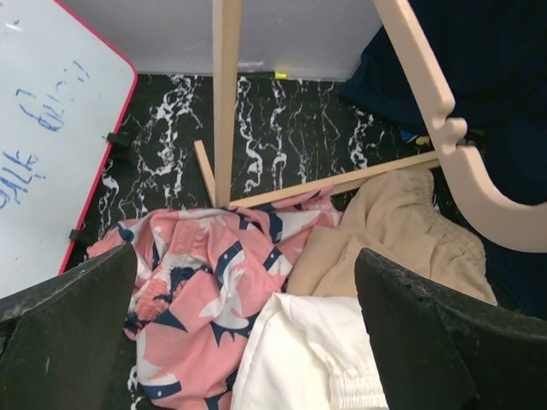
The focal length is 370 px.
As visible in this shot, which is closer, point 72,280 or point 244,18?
point 72,280

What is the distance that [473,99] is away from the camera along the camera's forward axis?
1.771ft

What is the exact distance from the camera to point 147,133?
585 mm

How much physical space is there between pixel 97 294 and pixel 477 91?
566mm

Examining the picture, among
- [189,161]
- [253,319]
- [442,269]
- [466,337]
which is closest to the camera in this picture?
[466,337]

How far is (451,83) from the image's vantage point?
0.561 m

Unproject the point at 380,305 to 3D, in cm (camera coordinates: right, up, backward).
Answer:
(3.5, -3.3, -12.2)

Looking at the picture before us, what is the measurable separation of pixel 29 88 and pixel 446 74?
57.5cm

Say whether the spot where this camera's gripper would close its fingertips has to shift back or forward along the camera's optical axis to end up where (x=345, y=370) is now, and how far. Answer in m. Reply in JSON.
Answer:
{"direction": "forward", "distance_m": 0.219}

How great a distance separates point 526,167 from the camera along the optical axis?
1.590 ft

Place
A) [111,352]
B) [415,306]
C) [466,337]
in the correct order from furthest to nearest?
1. [111,352]
2. [415,306]
3. [466,337]

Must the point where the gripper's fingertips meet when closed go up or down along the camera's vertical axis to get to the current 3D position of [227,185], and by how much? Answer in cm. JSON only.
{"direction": "up", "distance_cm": 4.0}

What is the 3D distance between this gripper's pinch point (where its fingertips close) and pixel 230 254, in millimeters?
298

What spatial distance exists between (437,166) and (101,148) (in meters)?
0.518

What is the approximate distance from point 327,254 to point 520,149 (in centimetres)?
27.9

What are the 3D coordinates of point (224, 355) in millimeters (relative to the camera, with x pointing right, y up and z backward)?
(-55, -168, -406)

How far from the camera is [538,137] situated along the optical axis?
0.461 m

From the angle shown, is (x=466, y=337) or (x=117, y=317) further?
(x=117, y=317)

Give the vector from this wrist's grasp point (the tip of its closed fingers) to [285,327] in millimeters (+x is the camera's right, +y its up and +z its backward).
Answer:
(25, -112, -246)

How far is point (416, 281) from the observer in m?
0.105

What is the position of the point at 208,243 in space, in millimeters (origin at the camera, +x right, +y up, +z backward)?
(-76, -45, -427)

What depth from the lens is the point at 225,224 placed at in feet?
1.496

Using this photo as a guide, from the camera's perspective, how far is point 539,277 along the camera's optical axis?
49.6cm

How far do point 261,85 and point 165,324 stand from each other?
0.452 metres

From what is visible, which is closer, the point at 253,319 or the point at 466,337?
the point at 466,337

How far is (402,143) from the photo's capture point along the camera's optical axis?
635mm

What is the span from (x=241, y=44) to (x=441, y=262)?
47.8 centimetres
